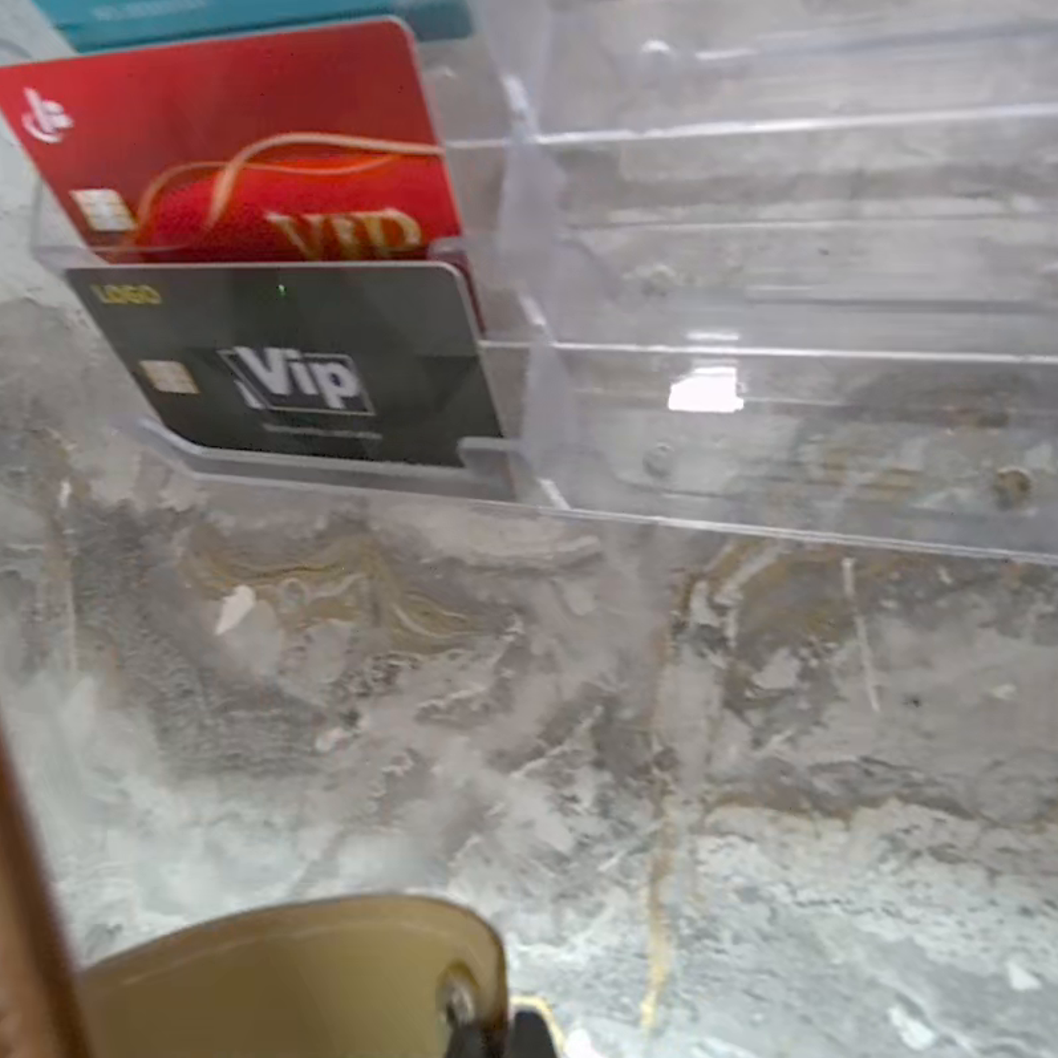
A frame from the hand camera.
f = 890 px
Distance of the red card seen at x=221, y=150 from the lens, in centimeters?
15.4 cm.

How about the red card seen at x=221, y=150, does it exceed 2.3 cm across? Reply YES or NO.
YES.

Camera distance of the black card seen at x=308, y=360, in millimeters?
172 mm.

